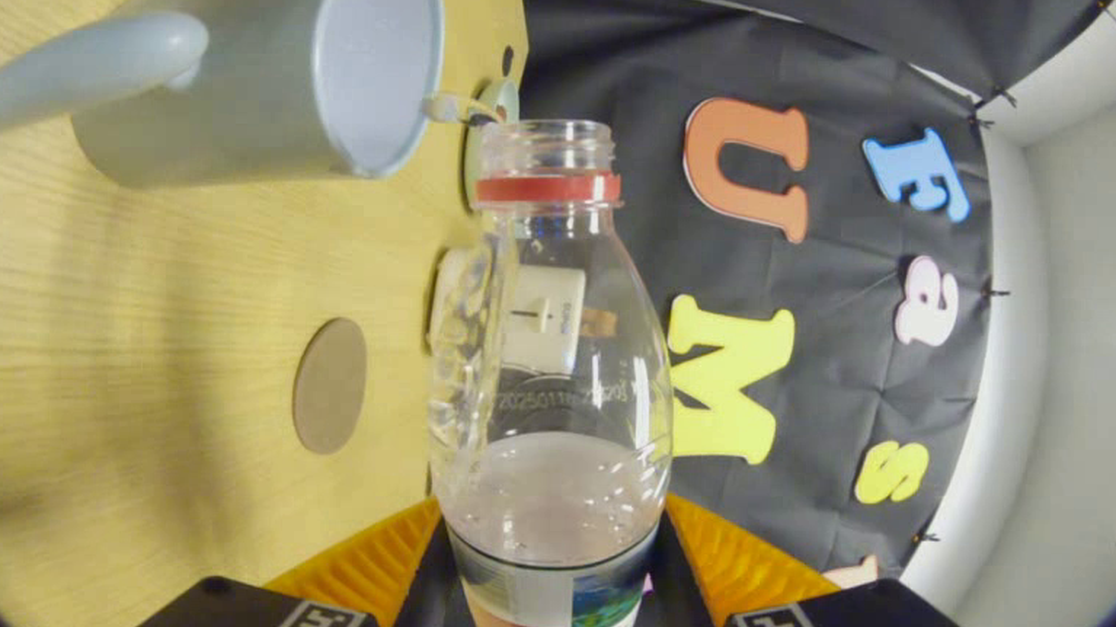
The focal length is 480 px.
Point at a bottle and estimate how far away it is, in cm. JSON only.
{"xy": [552, 399], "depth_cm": 9.6}
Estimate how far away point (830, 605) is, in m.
0.064
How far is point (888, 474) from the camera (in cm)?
92.6
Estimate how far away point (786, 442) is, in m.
0.887
